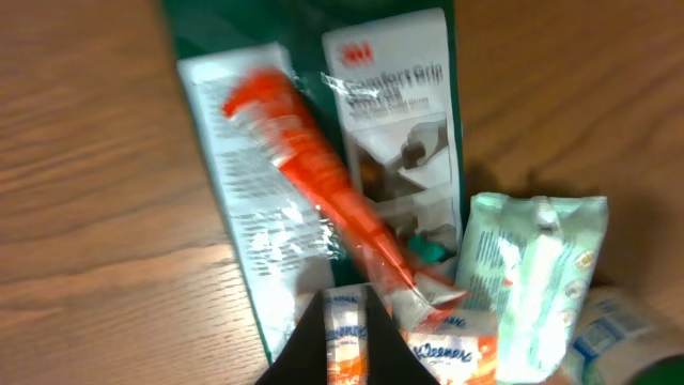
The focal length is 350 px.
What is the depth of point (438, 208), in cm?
19.2
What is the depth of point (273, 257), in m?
0.19
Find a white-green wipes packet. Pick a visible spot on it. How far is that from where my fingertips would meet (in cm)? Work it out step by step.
Where the fingertips would meet: pixel (338, 318), depth ~ 9.5 cm
White-green wipes packet: pixel (532, 239), depth ~ 18.6 cm
Ahead = object depth - fingertip depth = 18.6 - 9.5 = 9.1 cm
Right of the fingertips ~ 10.5 cm
Down from the fingertips ~ -0.9 cm
Total distance = sqrt(ahead**2 + right**2 + down**2) = sqrt(9.1**2 + 10.5**2 + (-0.9)**2) = 13.9 cm
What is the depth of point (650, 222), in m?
0.21
